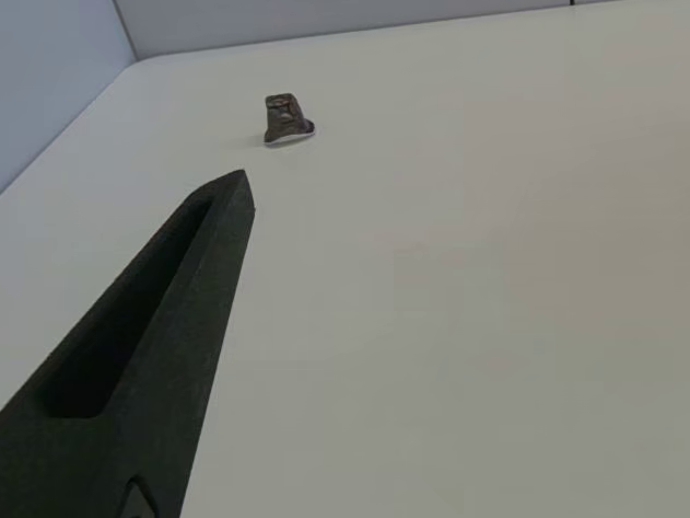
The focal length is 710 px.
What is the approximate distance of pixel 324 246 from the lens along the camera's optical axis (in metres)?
0.373

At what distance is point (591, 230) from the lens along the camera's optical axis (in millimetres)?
331

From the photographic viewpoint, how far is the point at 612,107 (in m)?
0.427

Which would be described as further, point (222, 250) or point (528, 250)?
point (528, 250)

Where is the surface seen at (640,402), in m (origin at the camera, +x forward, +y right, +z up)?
(0.244, 0.107, -0.052)

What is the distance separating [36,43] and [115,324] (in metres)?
0.535

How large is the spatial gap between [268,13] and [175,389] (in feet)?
1.978

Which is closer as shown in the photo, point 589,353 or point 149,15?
point 589,353

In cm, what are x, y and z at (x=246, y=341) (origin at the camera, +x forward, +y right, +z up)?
(32.6, -4.1, -3.6)

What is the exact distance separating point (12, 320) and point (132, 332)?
0.320 meters

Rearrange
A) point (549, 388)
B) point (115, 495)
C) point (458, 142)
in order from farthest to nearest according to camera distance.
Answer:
point (458, 142) > point (549, 388) > point (115, 495)

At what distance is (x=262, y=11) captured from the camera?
0.645 m

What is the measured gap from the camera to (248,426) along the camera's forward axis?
284mm

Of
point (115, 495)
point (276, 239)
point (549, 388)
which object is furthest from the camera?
point (276, 239)

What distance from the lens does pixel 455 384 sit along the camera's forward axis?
27.4cm

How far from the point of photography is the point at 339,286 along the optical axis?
34.2 cm

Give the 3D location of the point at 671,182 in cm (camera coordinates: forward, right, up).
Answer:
(34.8, 17.2, 4.0)

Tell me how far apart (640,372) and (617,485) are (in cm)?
5.1

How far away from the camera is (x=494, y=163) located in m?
0.402

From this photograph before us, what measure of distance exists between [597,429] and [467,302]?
0.089 meters

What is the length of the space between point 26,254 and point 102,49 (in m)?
0.275

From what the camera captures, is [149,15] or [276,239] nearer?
[276,239]

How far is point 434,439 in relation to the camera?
25.5 centimetres
